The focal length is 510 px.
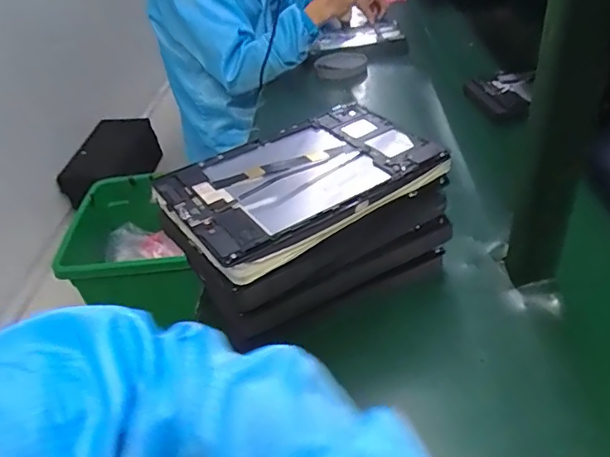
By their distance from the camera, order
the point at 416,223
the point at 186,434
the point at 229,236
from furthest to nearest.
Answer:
the point at 416,223 → the point at 229,236 → the point at 186,434

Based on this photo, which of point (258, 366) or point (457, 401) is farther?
point (457, 401)

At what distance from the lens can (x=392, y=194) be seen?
46.5cm

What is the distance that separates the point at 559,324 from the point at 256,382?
0.344 meters

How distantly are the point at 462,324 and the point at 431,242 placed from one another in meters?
0.091

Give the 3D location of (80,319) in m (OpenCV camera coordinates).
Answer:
(-0.141, 0.057, 0.327)

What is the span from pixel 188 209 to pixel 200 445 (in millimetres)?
211

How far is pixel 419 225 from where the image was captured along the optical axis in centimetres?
51.9

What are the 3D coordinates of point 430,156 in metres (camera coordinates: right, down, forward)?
(0.121, -0.069, 0.484)

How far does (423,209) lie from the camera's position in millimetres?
517

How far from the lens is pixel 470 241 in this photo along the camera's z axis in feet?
2.013

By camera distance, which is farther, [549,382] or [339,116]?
[339,116]

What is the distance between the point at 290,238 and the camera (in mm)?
416

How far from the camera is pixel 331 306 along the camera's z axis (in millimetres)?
515

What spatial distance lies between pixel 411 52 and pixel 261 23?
378 millimetres

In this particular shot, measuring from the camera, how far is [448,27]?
162.7cm

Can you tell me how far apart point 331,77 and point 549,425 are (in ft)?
2.982

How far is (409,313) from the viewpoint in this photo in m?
0.529

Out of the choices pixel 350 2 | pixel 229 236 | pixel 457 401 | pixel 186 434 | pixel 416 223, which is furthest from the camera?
pixel 350 2

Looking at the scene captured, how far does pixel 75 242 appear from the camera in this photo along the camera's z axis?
1095 millimetres

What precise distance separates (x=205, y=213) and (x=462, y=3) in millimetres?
1489

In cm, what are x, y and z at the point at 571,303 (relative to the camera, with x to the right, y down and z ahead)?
(27.7, 7.8, 51.5)

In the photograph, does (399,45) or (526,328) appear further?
(399,45)
